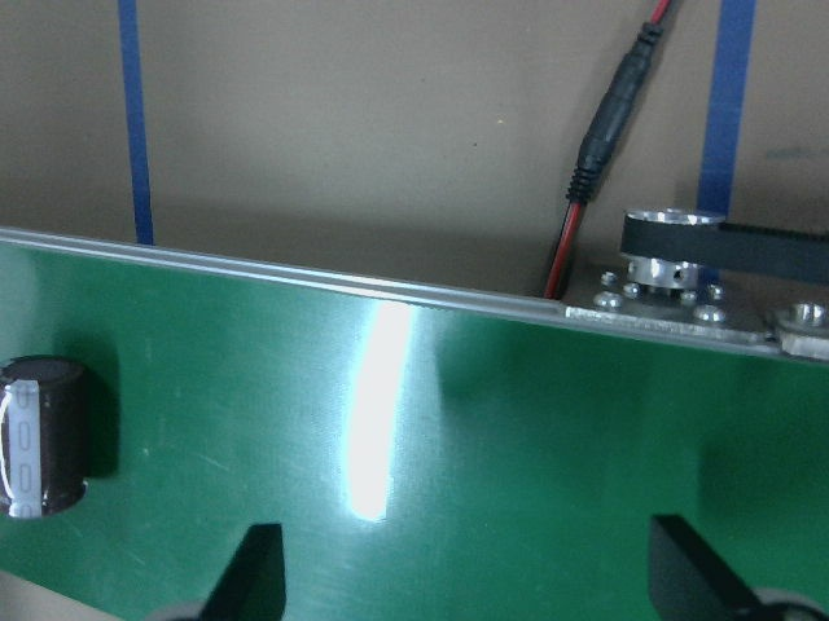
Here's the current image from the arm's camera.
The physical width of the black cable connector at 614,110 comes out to 0.011m.
